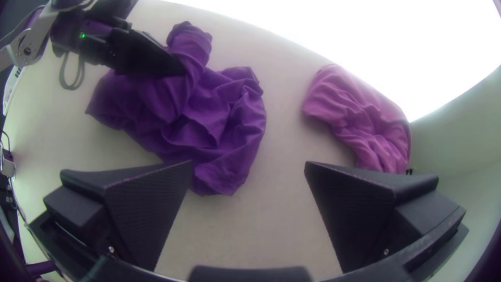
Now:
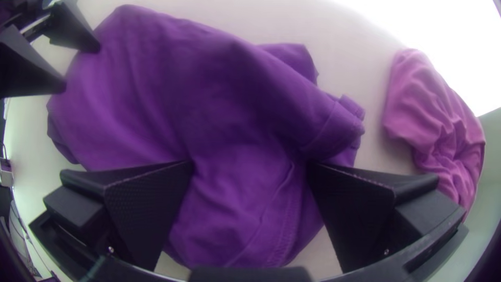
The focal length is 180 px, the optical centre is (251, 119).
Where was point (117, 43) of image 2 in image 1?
hidden
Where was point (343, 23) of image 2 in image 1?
[282, 53]
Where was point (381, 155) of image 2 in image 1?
[303, 127]
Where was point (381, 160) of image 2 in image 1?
[304, 130]
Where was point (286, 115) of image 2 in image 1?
[237, 96]
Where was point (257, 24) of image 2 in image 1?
[229, 57]
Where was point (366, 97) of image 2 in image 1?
[292, 95]
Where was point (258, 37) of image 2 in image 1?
[230, 65]
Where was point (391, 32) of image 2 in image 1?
[321, 54]
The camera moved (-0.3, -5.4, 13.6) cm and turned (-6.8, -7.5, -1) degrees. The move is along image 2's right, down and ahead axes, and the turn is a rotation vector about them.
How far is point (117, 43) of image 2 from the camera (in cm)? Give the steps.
In image 1: hidden, so can't triangulate
Estimated depth ≈ 10.8 cm
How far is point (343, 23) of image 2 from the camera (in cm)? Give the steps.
In image 1: (282, 53)
Lens distortion: too large to triangulate
Estimated depth ≈ 17.1 cm
